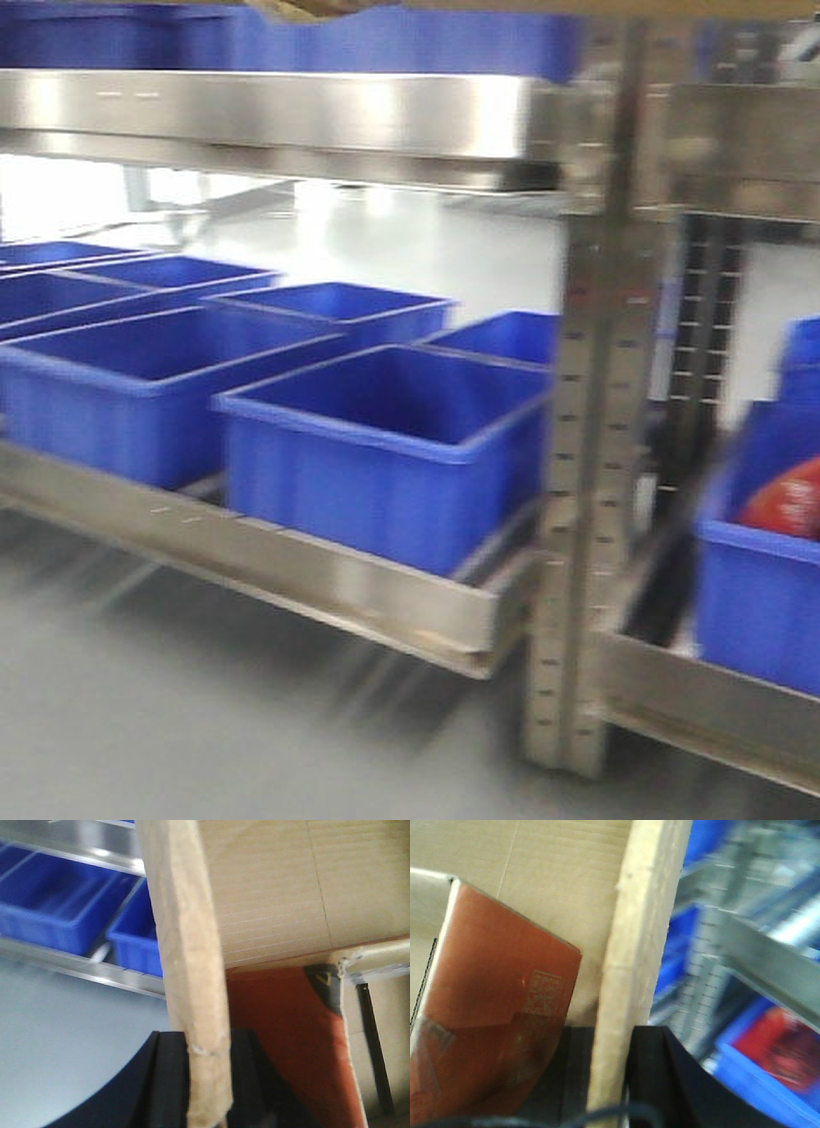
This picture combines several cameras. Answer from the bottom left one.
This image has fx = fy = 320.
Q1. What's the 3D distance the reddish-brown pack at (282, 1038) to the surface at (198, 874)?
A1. 10.5 cm

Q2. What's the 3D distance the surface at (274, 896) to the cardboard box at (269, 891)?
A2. 0.6 cm

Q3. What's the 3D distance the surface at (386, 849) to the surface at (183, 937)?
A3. 29.6 cm

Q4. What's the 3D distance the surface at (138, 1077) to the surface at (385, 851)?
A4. 32.2 cm

